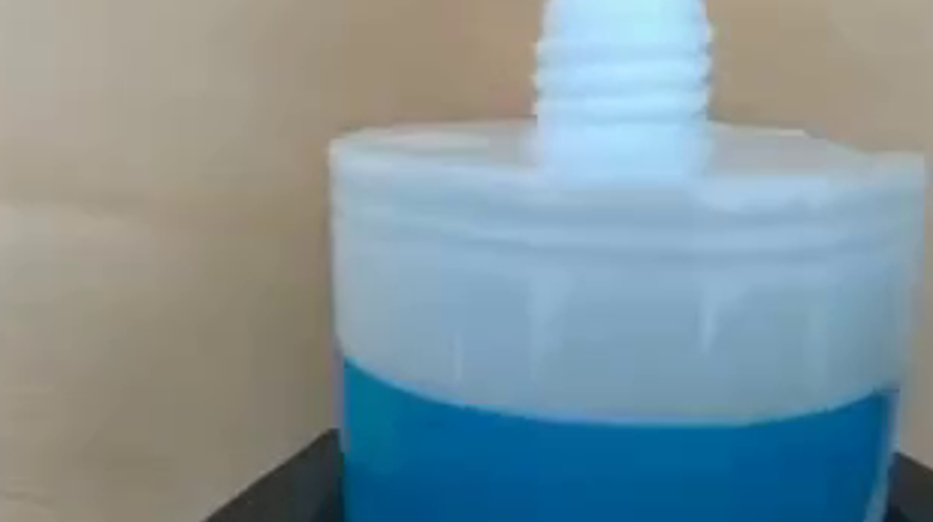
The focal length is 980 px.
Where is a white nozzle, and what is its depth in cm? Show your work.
Pixel: (626, 25)
Edge pixels: (538, 63), (711, 63)
Size in pixels = 711 - 538 = 173 px
Actual size: about 1.3 cm
Distance from the camera = focal length * actual size / size in pixels = 980 * 1.3 / 173 = 7.4 cm
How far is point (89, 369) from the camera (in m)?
0.100
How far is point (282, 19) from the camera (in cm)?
9.3
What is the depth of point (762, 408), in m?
0.069
